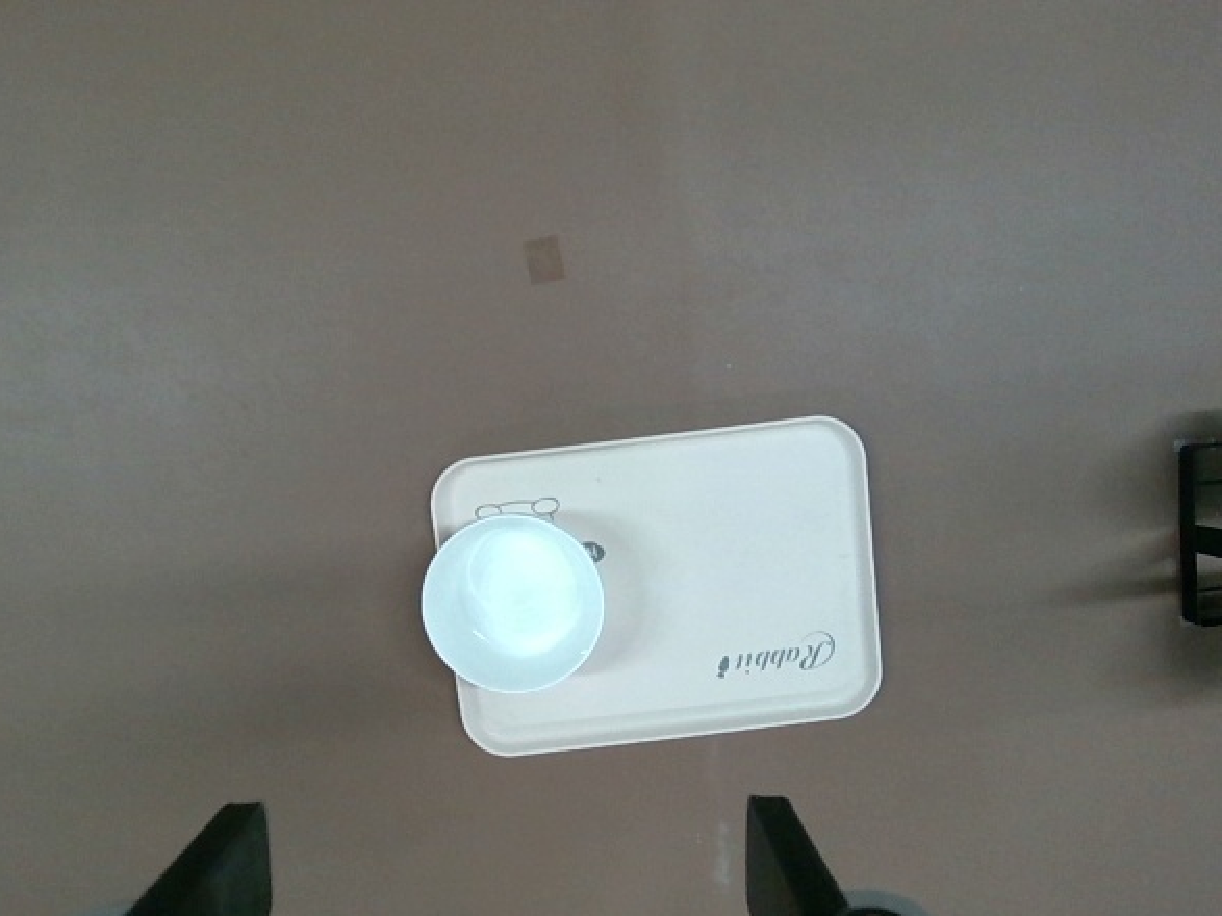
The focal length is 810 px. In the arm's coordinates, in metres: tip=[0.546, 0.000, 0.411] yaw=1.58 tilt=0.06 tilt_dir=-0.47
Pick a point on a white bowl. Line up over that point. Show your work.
White bowl: at (511, 592)
Where the gripper would land: (564, 514)
Gap right in the picture ~ -0.037 m
Gap up in the picture ~ -0.052 m
Picture right, in the arm's axes = (cos(yaw), sin(yaw)) = (cos(1.58), sin(1.58)) = (-0.009, 1.000)
Picture up, in the arm's axes = (-sin(yaw), cos(yaw)) = (-1.000, -0.009)
Move = gap right * picture right + gap up * picture up = -0.037 * (-0.009, 1.000) + (-0.052) * (-1.000, -0.009) = (0.052, -0.037) m
Goal = tip + move = (0.546, 0.000) + (0.052, -0.037) = (0.598, -0.037) m
Length of the move = sqrt(0.052**2 + (-0.037)**2) = 0.064 m
Already lined up (within 0.02 m)? 0.064 >= 0.02, so no
